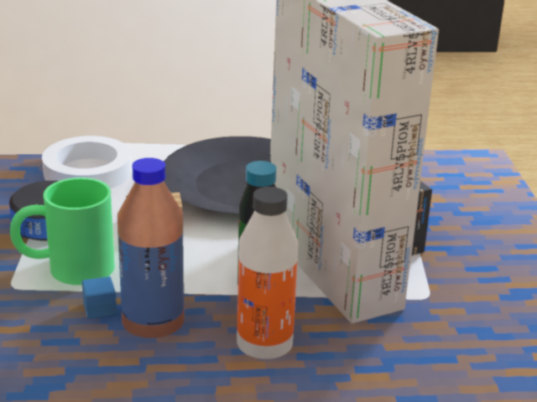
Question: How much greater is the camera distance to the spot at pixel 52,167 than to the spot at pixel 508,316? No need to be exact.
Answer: 0.20 m

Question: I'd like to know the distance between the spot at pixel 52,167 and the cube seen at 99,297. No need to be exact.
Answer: 0.29 m

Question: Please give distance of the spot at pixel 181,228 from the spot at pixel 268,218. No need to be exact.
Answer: 0.09 m

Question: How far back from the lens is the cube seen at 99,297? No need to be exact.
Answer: 0.96 m

